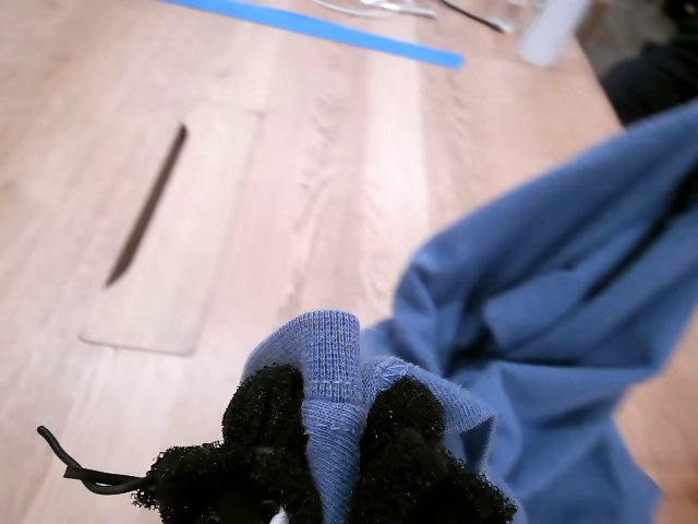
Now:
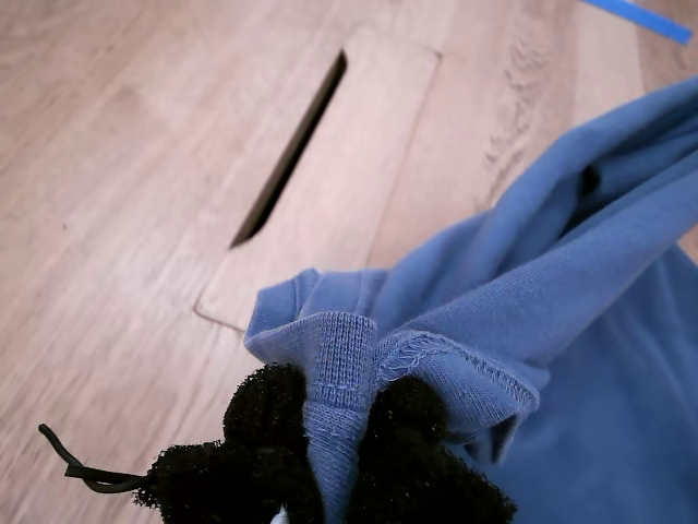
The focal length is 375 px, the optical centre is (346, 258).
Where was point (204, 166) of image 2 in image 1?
[77, 231]
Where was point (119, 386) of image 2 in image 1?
[30, 399]
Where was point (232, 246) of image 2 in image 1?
[107, 285]
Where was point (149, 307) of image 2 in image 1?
[45, 341]
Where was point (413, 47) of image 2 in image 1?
[241, 111]
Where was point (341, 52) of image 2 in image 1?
[181, 124]
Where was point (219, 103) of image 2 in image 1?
[84, 181]
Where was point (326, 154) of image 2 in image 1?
[175, 205]
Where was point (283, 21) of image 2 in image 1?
[131, 107]
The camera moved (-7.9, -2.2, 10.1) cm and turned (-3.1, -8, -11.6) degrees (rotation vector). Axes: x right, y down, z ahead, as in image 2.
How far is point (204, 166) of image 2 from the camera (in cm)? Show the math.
In image 1: (77, 231)
Lens distortion: small
With the camera's turn undone = (77, 231) rotated by (3.1, 8, 11.6) degrees = (159, 169)
Parallax in x = 159 - 204 = -45 px
Pixels from centre = 159 - 346 = -187 px
Depth = (focal length · move right - pixels from centre · move ahead) / parallax = (375 · (-7.9) - (-187) · 10.1) / (-45) = (-2962.5 - (-1888.7)) / (-45) = -1073.8 / (-45) = 23.9 cm
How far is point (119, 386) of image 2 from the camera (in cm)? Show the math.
In image 1: (30, 399)
Lens distortion: small
With the camera's turn undone = (30, 399) rotated by (3.1, 8, 11.6) degrees = (97, 310)
Parallax in y = 310 - 386 = -76 px
Pixels from centre = 310 - 258 = 52 px
Depth = (focal length · move down - pixels from centre · move ahead) / parallax = (375 · (-2.2) - 52 · 10.1) / (-76) = (-825 - 525.2) / (-76) = -1350.2 / (-76) = 17.8 cm
